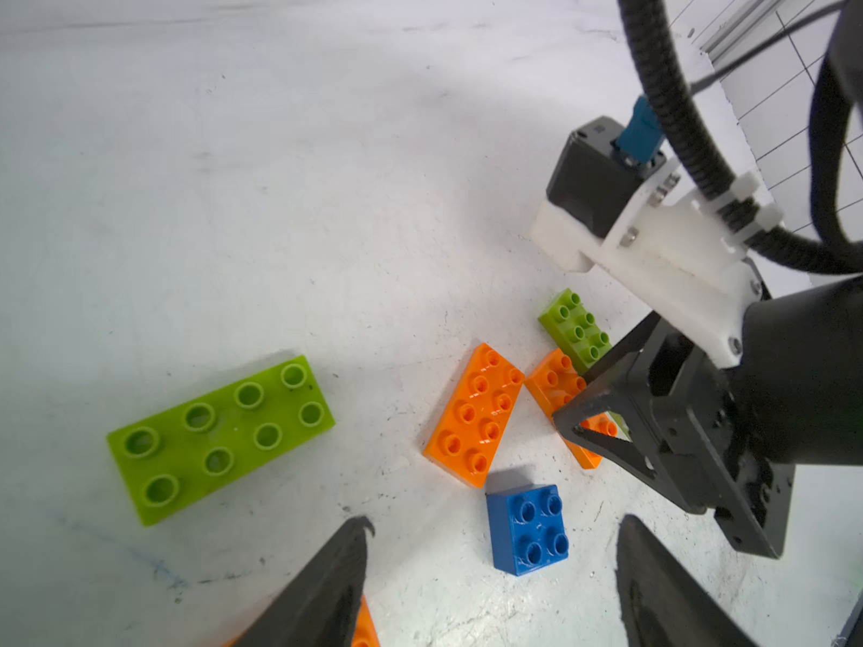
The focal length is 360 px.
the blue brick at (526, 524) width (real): 3.5 cm
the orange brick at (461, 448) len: 6.2 cm
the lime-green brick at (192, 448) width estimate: 3.0 cm
